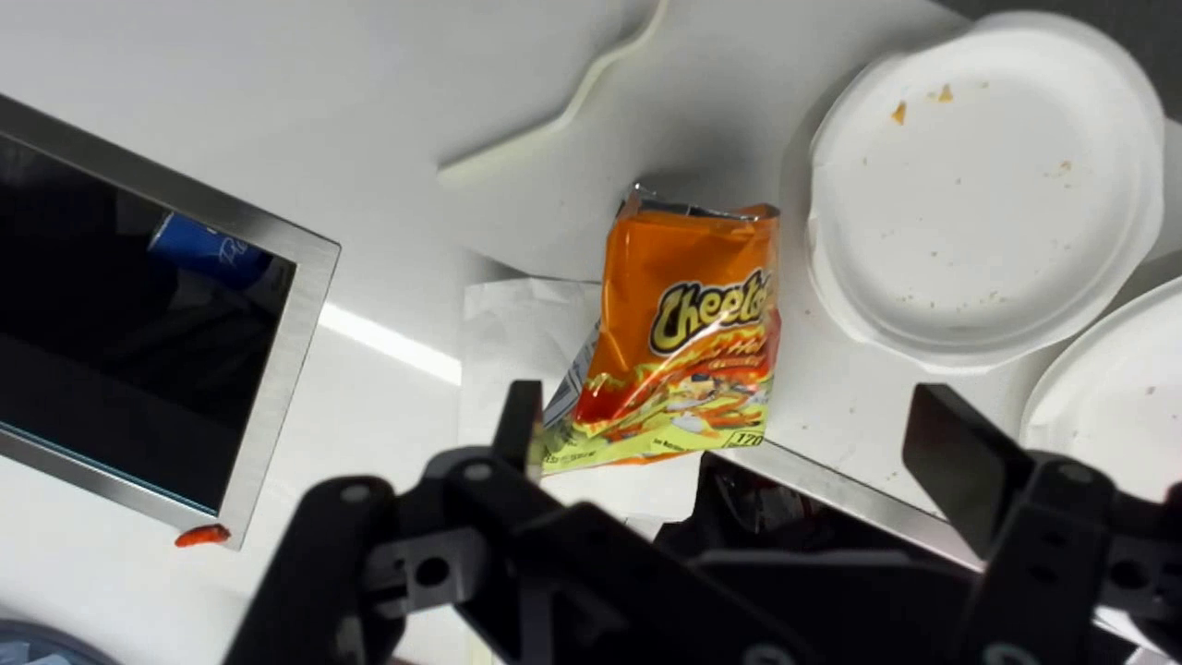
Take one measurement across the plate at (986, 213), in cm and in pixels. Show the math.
True span ≈ 13.7 cm
Edges: (930, 47), (1045, 344)
Span in pixels = √((1045 - 930)² + (344 - 47)²) = 318 px
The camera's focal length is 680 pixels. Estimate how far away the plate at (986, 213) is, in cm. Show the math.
Distance = focal length × true span / span in pixels = 680 × 13.7 / 318 = 29.3 cm
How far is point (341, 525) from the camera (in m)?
0.10
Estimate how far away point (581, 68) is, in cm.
29.3
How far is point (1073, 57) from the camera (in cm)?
26.9
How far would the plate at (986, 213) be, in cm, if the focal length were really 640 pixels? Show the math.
Distance = focal length × true span / span in pixels = 640 × 13.7 / 318 = 27.6 cm
